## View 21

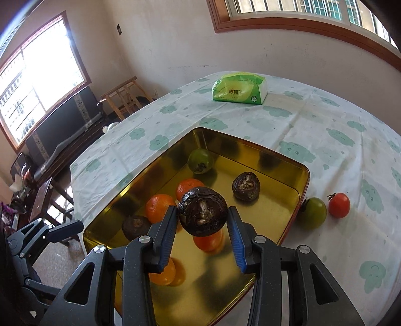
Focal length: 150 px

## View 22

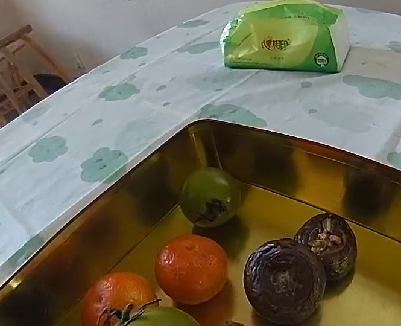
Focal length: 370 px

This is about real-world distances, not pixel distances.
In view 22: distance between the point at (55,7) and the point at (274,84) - 1873 mm.
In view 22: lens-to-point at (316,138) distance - 287 mm.
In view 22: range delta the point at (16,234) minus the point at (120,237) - 59 mm.
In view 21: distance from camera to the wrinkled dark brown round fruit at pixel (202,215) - 102 mm.
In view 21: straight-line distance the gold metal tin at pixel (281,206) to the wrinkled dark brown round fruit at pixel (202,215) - 118 mm.
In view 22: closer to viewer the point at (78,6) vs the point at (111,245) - The point at (111,245).
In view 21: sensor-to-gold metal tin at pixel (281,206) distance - 168 mm.
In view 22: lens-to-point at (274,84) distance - 372 mm.
